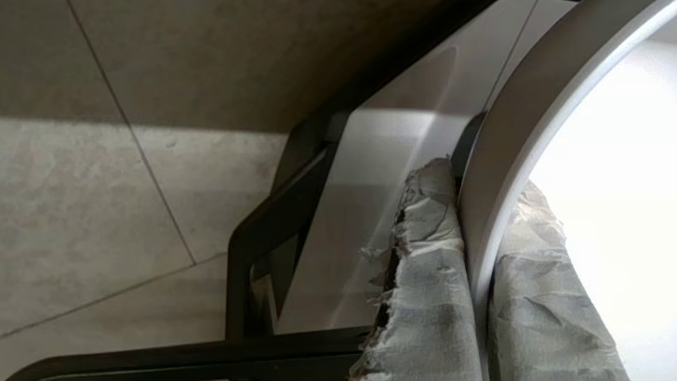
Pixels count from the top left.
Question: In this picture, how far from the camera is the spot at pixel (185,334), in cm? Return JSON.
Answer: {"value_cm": 73.5}

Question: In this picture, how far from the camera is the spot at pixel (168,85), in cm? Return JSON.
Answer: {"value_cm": 65.1}

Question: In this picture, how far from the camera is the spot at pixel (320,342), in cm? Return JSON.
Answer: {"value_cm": 30.1}

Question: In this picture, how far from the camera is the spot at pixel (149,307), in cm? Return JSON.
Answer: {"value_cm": 71.6}

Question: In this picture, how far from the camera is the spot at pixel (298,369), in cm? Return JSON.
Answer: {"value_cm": 29.7}

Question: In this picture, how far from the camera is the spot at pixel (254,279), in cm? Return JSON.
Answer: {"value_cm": 50.4}

